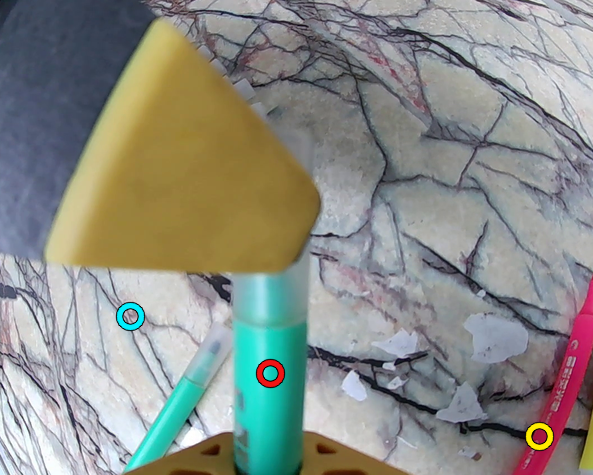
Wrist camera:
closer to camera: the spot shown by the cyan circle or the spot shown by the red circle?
Should be the spot shown by the red circle.
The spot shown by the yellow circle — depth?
12.4 cm, roughly.
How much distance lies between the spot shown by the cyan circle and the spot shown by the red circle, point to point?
Looks like 19.1 cm.
